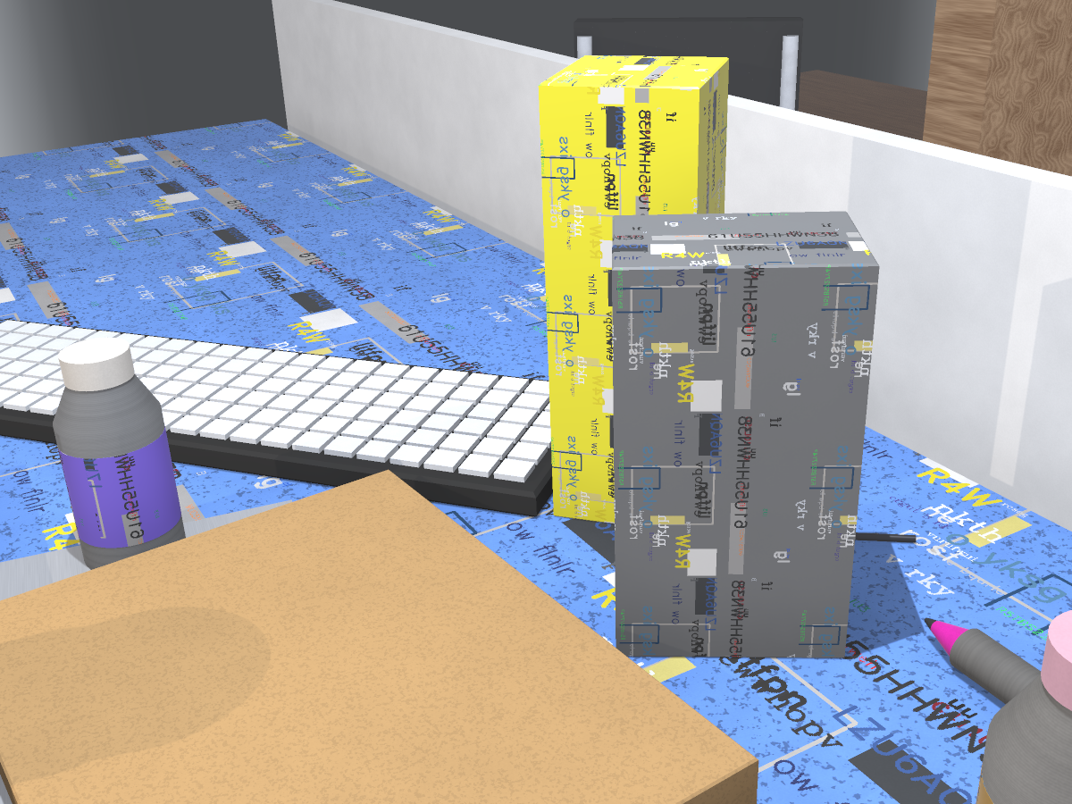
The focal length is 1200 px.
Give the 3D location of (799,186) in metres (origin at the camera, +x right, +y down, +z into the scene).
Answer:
(0.155, -0.127, 0.706)

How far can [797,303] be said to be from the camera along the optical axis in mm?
416

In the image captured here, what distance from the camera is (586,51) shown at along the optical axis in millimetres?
2254

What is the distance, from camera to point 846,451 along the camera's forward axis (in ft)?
1.441

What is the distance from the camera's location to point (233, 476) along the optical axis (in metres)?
0.637

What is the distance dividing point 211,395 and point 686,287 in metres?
0.369

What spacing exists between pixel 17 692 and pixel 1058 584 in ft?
1.394

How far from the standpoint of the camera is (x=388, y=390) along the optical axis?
0.695 meters

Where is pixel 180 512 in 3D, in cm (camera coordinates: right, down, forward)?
(-16.8, 5.2, 56.7)

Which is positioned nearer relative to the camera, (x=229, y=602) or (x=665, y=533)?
(x=665, y=533)

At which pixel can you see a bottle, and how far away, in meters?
(114, 455), 0.526 meters

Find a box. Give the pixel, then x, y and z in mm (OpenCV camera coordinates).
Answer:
(738, 430), at (74, 10, 438)

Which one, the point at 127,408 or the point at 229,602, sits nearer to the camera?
the point at 229,602

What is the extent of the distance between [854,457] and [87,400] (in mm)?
322

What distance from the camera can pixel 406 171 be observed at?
1207 millimetres

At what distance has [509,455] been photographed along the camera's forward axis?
0.611 metres

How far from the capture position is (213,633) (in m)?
0.472

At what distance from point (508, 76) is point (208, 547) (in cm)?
56.8

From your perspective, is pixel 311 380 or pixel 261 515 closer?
pixel 261 515
